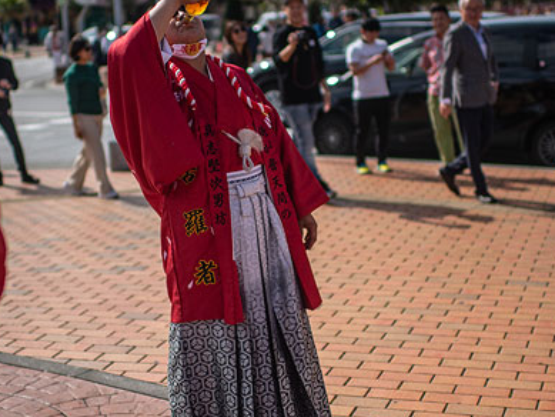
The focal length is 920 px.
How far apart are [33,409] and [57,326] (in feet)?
4.70

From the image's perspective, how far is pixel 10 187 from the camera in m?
11.5

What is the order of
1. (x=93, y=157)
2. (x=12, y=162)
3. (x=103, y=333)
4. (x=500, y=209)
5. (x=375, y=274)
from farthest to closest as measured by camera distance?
(x=12, y=162) > (x=93, y=157) > (x=500, y=209) > (x=375, y=274) > (x=103, y=333)

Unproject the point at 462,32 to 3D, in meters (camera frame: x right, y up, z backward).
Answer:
(1.78, 1.69, -8.89)

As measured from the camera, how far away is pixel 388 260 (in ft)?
23.7

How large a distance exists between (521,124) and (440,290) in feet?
16.0

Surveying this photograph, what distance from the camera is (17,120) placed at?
62.1ft

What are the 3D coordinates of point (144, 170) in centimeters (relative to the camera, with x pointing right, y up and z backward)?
(-51, 15, -350)

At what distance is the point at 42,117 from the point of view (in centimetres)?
1944

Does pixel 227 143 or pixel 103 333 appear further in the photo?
pixel 103 333

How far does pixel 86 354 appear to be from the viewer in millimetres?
5414

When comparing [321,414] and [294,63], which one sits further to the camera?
[294,63]

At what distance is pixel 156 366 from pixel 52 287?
7.00 ft

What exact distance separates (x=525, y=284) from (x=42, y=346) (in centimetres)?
330

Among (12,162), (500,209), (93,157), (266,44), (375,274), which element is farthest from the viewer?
(266,44)

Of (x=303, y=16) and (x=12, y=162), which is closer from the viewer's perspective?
(x=303, y=16)

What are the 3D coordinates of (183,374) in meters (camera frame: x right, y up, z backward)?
(-0.38, -0.66, -3.66)

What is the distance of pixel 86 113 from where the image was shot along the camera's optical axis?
10455 mm

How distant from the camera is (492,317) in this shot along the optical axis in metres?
5.80

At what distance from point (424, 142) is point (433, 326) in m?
6.22

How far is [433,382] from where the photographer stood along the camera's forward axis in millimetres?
4825

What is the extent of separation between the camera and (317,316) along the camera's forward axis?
5.96 metres

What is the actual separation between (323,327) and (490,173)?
537 centimetres
